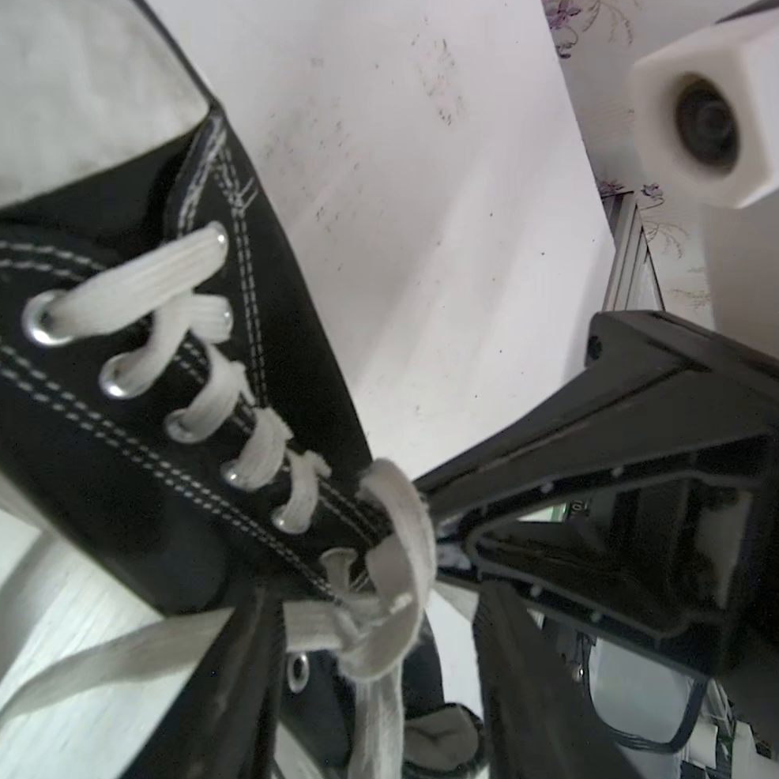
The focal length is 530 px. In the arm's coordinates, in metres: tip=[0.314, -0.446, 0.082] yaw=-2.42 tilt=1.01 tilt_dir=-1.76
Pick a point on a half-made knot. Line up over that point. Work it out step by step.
Half-made knot: pixel (395, 582)
Where the gripper would land: (237, 554)
Offset right in the image ≈ 0.024 m
Offset up in the image ≈ -0.006 m
Image right, in the arm's axes = (cos(yaw), sin(yaw)) = (cos(-2.42), sin(-2.42)) = (-0.751, -0.661)
Image up, in the arm's axes = (-sin(yaw), cos(yaw)) = (0.661, -0.751)
Move = offset right × image right + offset up × image up = 0.024 × (-0.751, -0.661) + (-0.006) × (0.661, -0.751) = (-0.022, -0.011) m
New position = tip + move = (0.314, -0.446) + (-0.022, -0.011) = (0.292, -0.457) m
Length of the move = √((-0.022)² + (-0.011)²) = 0.025 m
Lined up before the move (within 0.02 m)? 0.025 ≥ 0.02, so no
